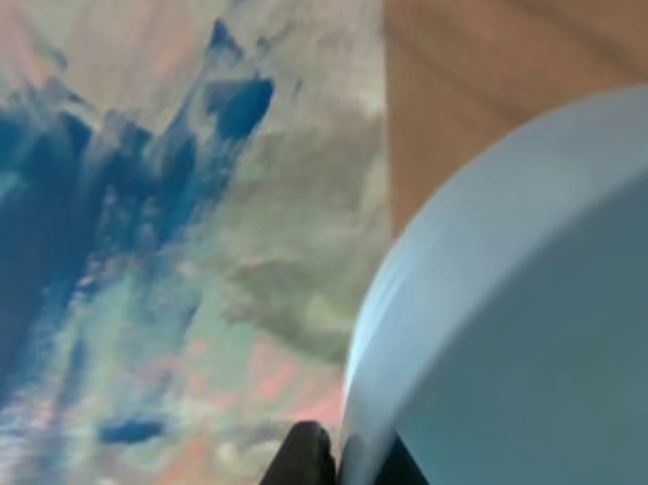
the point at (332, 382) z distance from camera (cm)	71.7
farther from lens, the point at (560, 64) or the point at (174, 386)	point at (174, 386)
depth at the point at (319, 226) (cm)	60.1
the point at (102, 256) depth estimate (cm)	55.0
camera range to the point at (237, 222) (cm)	57.1
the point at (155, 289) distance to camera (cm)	58.4
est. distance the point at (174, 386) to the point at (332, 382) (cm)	16.3
